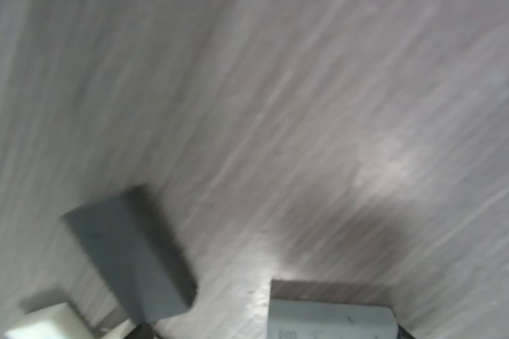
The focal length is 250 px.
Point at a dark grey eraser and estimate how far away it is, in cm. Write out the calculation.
Location: (127, 243)
Edges: (102, 277), (171, 234)
Apparent size = sqrt((171 - 102)**2 + (277 - 234)**2) = 81 px
Actual size ~ 2.8 cm
Depth = focal length * actual size / apparent size = 250 * 2.8 / 81 = 8.6 cm
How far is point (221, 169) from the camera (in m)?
0.075
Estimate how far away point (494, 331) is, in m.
0.089
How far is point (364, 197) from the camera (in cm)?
7.5
